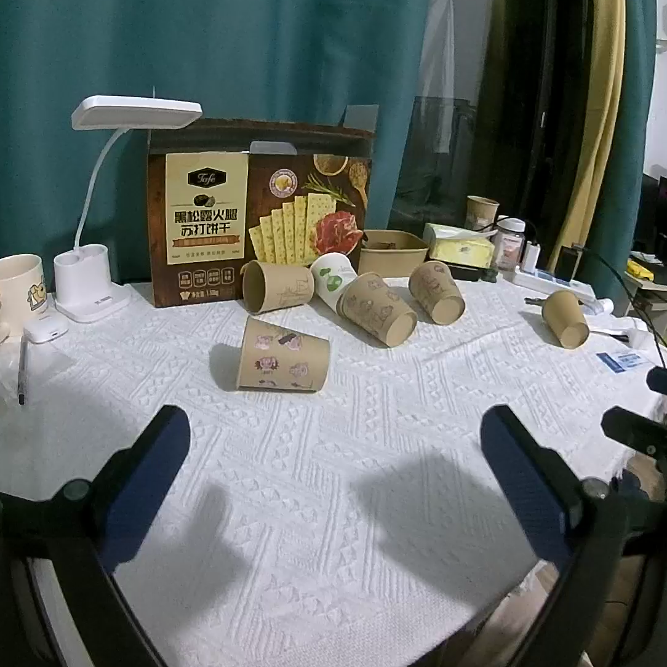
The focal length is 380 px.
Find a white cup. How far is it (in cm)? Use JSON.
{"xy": [335, 277], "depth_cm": 53.0}
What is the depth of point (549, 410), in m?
0.38
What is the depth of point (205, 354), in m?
0.42
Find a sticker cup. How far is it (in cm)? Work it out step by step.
Pixel: (283, 355)
Endpoints: (240, 352), (329, 365)
Span in pixels = sqrt((329 - 240)^2 + (365 - 352)^2) = 90 px
Real span: about 8.5 cm
Distance = focal length * real span / span in pixels = 380 * 8.5 / 90 = 35.9 cm
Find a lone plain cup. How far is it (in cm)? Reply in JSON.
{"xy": [565, 319], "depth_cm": 50.5}
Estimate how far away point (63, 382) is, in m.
0.32
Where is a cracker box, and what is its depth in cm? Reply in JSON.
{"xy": [261, 213], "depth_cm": 50.9}
